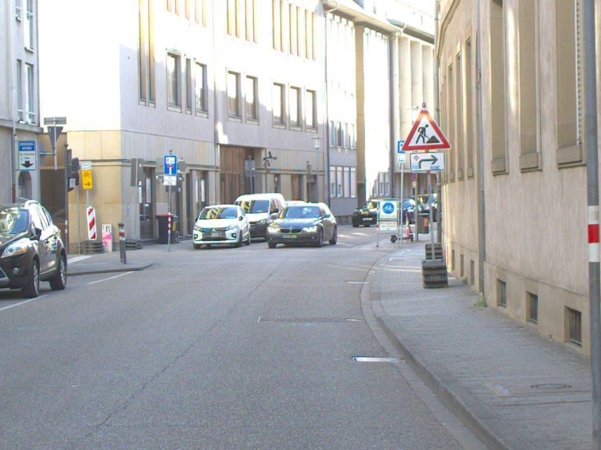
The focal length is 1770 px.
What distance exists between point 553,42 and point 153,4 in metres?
42.4

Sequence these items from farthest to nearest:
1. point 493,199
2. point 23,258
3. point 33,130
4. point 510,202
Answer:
point 33,130 > point 23,258 > point 493,199 > point 510,202

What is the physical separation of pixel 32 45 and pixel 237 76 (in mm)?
30835

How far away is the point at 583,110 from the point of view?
17066 millimetres

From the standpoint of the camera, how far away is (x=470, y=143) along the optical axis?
33204 millimetres

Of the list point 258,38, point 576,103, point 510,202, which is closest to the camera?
point 576,103

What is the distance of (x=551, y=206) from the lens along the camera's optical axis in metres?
18.9

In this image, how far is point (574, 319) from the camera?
56.8 ft

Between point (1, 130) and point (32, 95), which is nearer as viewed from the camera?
point (1, 130)

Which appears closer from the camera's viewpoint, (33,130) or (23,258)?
(23,258)

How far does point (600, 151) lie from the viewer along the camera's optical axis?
17056 mm

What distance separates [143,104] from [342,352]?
136 feet

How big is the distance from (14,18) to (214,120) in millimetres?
28343

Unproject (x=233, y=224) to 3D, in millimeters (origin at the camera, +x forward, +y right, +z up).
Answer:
(60775, -2298, 3)

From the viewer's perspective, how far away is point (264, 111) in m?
79.4

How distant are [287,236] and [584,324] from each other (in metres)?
41.0

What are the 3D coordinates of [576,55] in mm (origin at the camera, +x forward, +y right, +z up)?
(17069, 2645, 1610)

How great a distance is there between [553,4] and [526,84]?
9.02 feet

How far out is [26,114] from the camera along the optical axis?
4373 cm

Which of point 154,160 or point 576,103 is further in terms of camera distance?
point 154,160

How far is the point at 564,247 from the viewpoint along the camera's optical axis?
18.1m

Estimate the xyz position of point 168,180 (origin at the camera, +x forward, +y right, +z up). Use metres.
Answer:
(63.67, -4.77, 1.60)

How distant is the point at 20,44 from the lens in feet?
142
